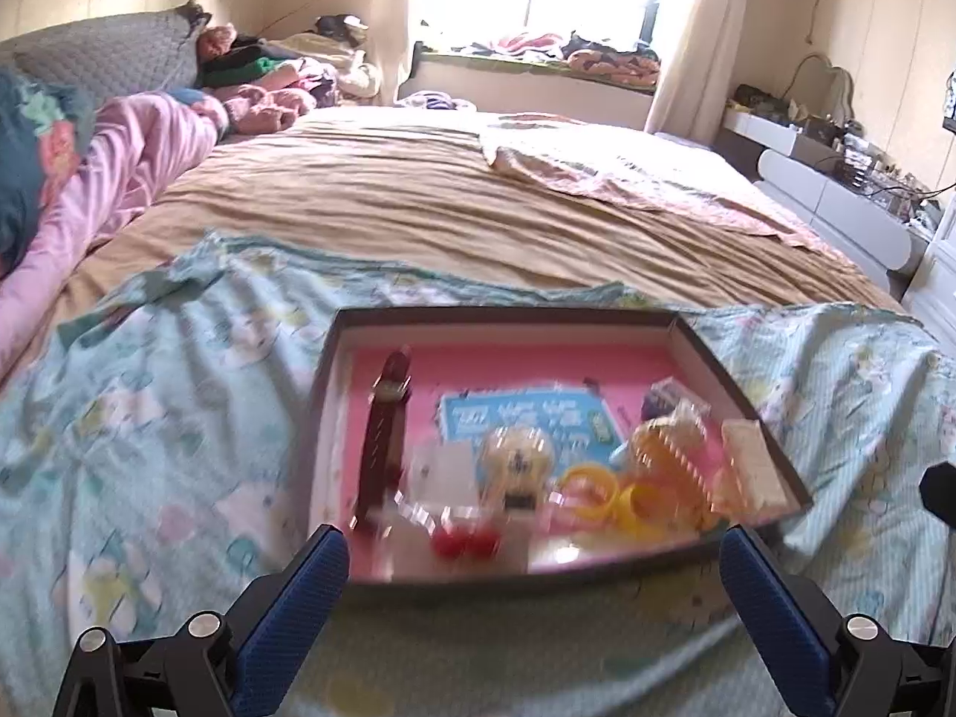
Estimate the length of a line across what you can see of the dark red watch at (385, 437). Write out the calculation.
Physical span ≈ 9.8 cm
Opposite edges: (372, 532), (398, 350)
Span in the image = sqrt((398 - 372)^2 + (532 - 350)^2) = 184 px
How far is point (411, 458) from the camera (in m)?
0.26
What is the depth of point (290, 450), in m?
0.27
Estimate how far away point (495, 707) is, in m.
0.17
